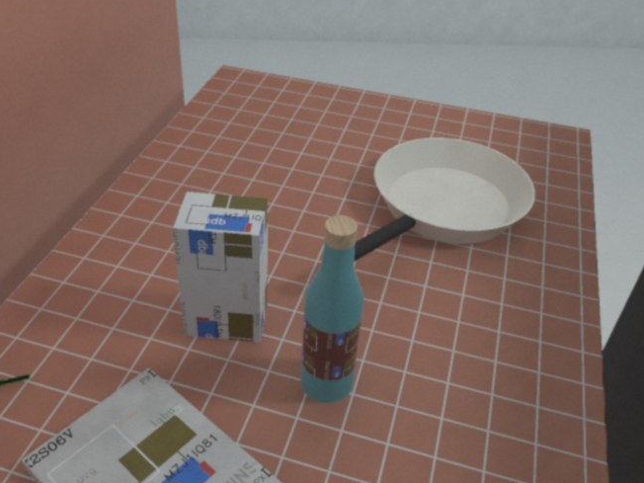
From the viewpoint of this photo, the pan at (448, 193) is 105.9 centimetres away.
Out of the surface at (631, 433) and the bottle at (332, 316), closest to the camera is the bottle at (332, 316).
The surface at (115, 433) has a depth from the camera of 68.2 centimetres.
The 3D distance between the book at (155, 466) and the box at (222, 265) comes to 21.6 centimetres.
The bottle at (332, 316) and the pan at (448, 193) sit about 46.8 centimetres from each other.
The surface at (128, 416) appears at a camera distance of 69.8 centimetres.
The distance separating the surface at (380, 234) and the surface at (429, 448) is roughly 28.9 centimetres.
